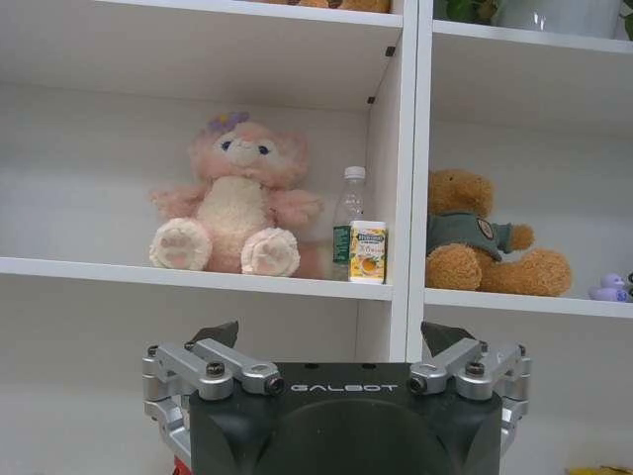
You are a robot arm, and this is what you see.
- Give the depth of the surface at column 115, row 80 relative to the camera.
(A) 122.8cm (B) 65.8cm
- B
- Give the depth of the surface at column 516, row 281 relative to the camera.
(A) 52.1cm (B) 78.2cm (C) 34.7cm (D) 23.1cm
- A
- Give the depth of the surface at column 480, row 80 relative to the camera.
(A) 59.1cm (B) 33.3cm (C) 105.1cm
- A
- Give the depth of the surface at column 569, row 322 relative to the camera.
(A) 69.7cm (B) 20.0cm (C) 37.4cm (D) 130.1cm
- A
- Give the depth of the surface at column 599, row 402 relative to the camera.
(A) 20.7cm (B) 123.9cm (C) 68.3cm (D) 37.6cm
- C
